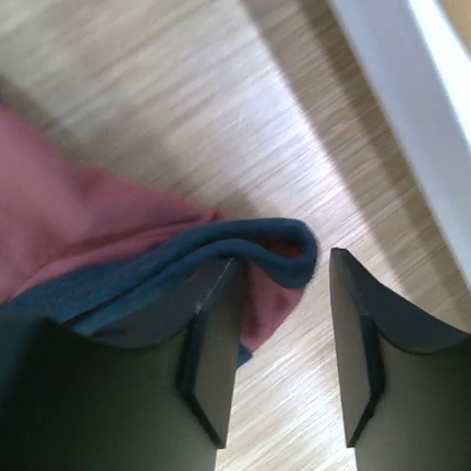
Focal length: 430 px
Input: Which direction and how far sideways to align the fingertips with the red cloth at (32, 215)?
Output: left: 8.2 cm
